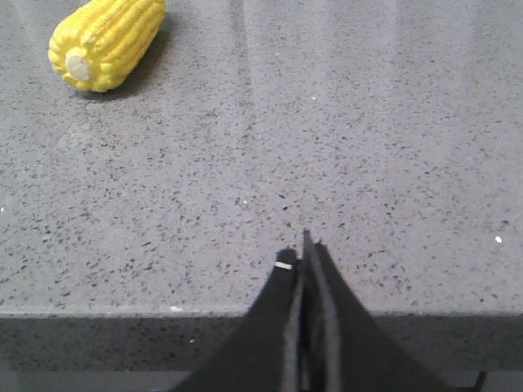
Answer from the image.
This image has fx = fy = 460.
[INFO] the corn left or right of hand: left
[INFO] vertical error from the tool axis to the corn, wrist view: up: 36mm
[INFO] the corn along-axis offset from the fingertips: 197mm
